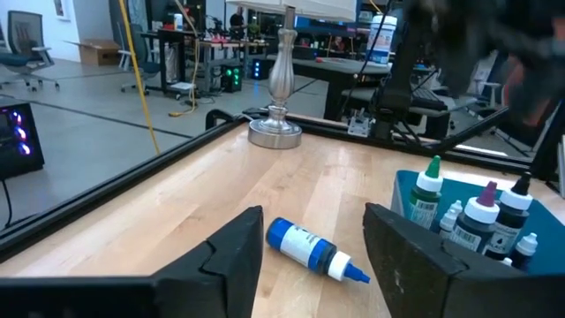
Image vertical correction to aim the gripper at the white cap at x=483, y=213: down
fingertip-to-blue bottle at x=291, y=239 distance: 8 in
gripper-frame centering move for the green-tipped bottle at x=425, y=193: 6 in right / 4 in down
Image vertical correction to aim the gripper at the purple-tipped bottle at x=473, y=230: down
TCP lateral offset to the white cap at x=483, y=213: 7 in right
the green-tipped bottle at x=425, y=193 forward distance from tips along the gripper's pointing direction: 8 in
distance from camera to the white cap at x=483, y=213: 11 in
